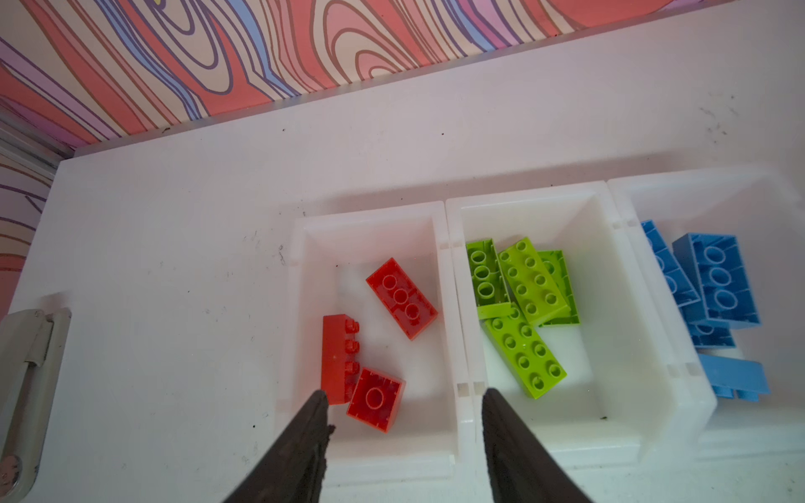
**With zero at the image's left edge, would a horizontal ruler reading at the red rectangular plastic brick located at [390, 281] exceed one at the lime green lego located at [535, 367]?**
no

**If the lime green lego located at [535, 367] is towed to the right on screen, is it being pulled toward the red rectangular plastic brick located at [390, 281]?**
no

**Sliding a ruler held flat across the picture from its top edge downward, which of the lime green lego located at [535, 367] or the red rectangular plastic brick located at [390, 281] does the ruler reach first?**
the red rectangular plastic brick

